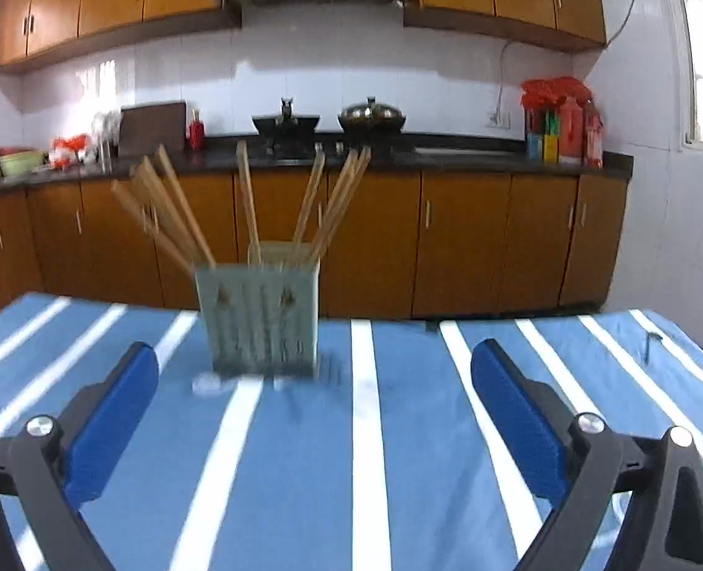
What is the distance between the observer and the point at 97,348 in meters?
0.439

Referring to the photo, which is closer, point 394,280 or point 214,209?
point 214,209

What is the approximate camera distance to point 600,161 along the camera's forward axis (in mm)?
1540

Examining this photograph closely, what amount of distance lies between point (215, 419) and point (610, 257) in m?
2.048

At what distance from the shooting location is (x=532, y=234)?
1.600m

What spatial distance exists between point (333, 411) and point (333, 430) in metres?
0.029

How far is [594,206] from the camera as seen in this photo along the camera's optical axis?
5.127 feet

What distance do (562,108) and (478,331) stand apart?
1.706 meters

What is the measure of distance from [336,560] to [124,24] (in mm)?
2052

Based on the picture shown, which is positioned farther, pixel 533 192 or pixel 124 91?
pixel 124 91

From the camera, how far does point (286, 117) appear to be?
4.749 ft

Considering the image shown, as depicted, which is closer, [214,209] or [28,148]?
[214,209]

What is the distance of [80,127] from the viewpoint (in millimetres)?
1731

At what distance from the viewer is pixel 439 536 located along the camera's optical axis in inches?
9.74

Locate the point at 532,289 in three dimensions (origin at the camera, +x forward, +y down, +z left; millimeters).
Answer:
(1720, 41, -895)

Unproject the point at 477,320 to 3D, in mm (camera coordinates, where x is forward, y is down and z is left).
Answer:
(1798, 182, -624)

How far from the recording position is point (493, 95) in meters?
1.855

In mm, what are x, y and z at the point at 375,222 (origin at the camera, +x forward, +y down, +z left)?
(1530, -257, -99)

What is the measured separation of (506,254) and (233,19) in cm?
175.9

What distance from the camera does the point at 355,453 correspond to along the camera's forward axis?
0.334m

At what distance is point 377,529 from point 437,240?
1.420m
